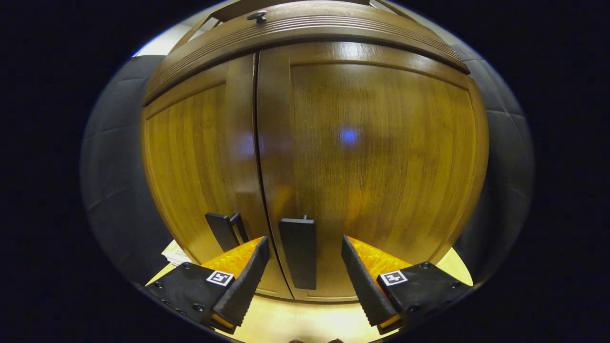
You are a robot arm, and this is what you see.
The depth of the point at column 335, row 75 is 4 inches.
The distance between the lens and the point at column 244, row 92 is 5 inches.
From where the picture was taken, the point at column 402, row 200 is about 5 inches away.
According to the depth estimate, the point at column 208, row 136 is 6 inches from the camera.
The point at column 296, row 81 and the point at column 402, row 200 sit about 6 inches from each other.
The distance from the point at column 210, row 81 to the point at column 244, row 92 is 2 inches.
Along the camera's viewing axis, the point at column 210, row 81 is 5 inches out.
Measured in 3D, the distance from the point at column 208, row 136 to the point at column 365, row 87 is 7 inches.
